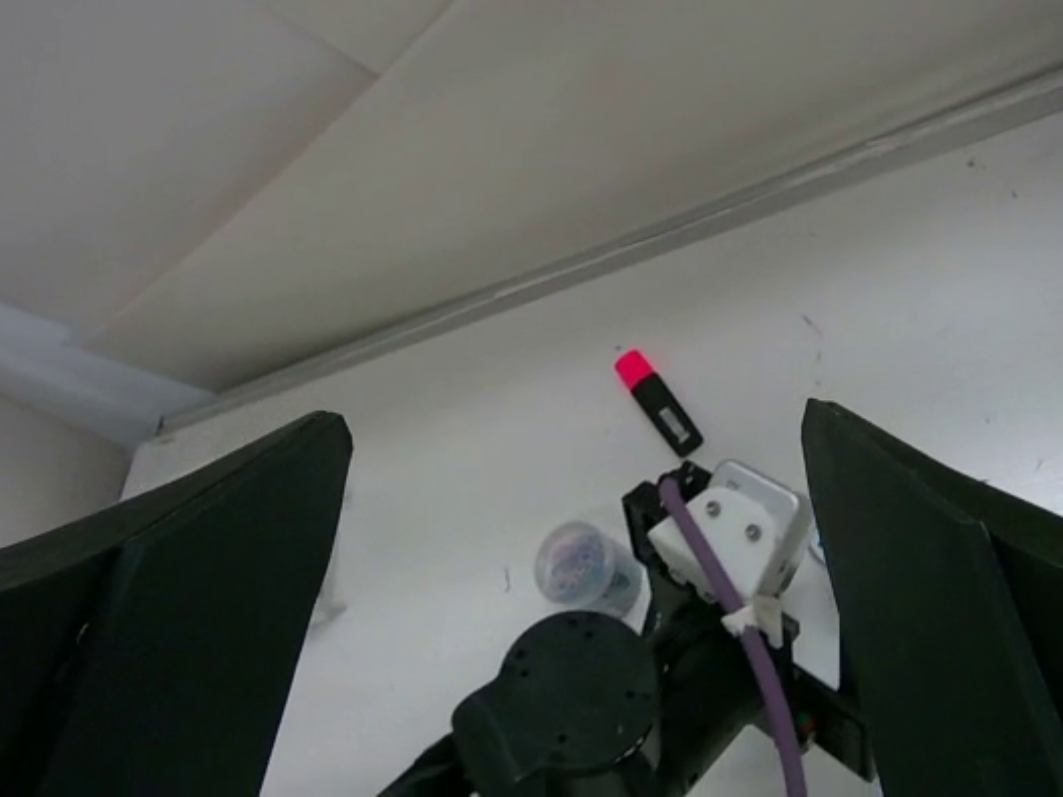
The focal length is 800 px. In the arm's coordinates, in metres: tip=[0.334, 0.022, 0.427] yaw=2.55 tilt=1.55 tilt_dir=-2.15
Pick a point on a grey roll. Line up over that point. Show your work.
Grey roll: at (588, 566)
Spot straight below the gripper: (945, 758)
Offset right in the picture ~ -0.193 m
Offset up in the picture ~ 0.127 m
Picture right, in the arm's axes = (cos(yaw), sin(yaw)) = (cos(2.55), sin(2.55)) = (-0.830, 0.558)
Picture up, in the arm's axes = (-sin(yaw), cos(yaw)) = (-0.558, -0.830)
Move = offset right * picture right + offset up * picture up = -0.193 * (-0.830, 0.558) + 0.127 * (-0.558, -0.830) = (0.089, -0.213) m
Goal = tip + move = (0.334, 0.022) + (0.089, -0.213) = (0.423, -0.191) m
Distance to move = sqrt(0.089**2 + (-0.213)**2) = 0.231 m
Lined up to begin with (within 0.02 m)? 0.231 >= 0.02, so no
